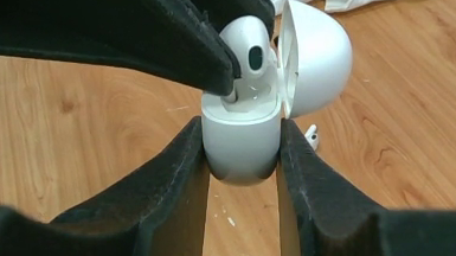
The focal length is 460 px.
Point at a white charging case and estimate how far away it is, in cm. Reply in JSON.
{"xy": [303, 78], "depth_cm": 10.7}
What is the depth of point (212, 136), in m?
0.11
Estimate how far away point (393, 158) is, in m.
0.42
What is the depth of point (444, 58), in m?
0.53
